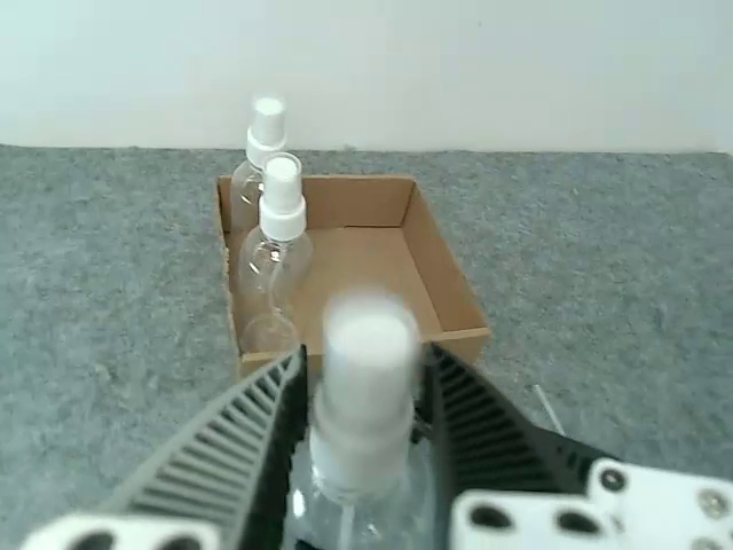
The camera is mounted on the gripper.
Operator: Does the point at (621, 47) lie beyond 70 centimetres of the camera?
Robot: nope
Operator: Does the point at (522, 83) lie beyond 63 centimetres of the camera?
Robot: nope
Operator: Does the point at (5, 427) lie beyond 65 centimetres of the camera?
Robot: nope
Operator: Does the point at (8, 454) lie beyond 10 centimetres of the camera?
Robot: yep
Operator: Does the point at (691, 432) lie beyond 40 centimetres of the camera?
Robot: nope
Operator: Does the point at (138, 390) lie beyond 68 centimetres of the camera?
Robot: nope
